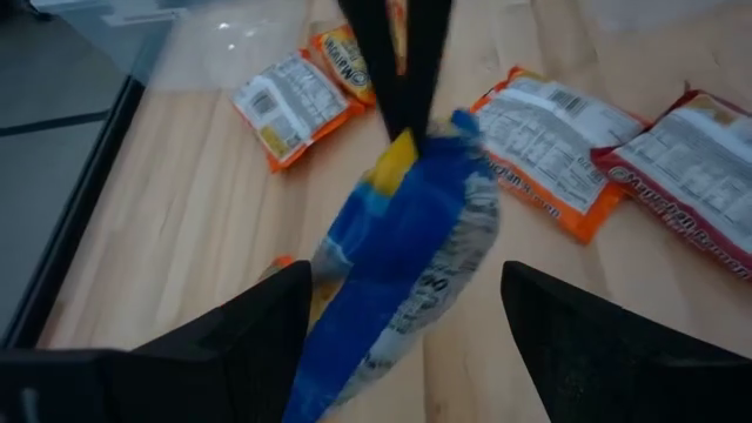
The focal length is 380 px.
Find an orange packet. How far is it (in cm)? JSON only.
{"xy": [544, 122], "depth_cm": 31.5}
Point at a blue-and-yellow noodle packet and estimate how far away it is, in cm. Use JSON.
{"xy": [408, 241], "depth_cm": 9.8}
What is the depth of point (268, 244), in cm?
36.6
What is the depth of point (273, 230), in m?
0.37
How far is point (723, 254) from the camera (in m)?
0.25
